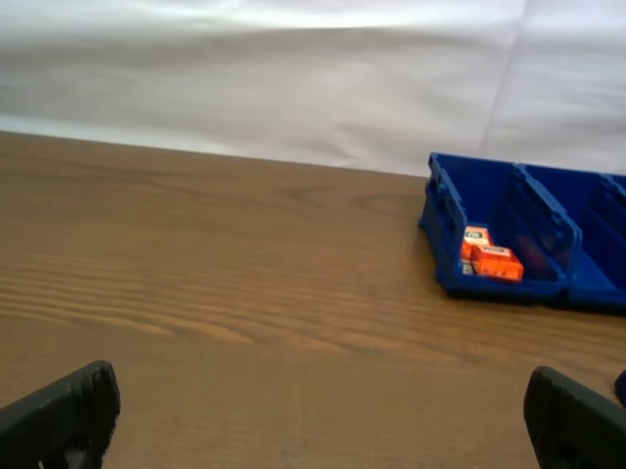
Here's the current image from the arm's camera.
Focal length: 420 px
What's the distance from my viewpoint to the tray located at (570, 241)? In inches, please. 13.9 inches
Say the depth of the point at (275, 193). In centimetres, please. 52.9 centimetres
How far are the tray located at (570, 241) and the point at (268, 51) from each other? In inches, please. 16.2 inches
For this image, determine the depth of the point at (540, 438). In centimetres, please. 8.5 centimetres
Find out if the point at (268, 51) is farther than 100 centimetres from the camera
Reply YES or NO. NO
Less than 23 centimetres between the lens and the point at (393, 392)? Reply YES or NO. NO
